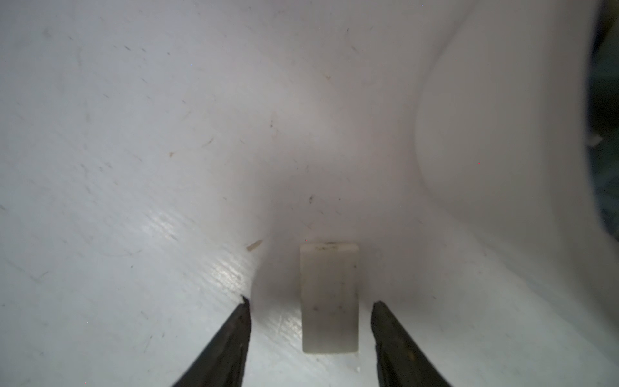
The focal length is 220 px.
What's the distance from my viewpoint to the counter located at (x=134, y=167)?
~9.1 centimetres
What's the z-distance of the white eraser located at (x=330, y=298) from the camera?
~9.3 centimetres
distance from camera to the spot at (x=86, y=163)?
~9.1 centimetres
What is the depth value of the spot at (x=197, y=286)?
~9.9 centimetres
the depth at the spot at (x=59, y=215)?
~9.3 centimetres
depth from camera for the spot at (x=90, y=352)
~10.0 centimetres
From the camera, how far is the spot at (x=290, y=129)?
~9.2 centimetres
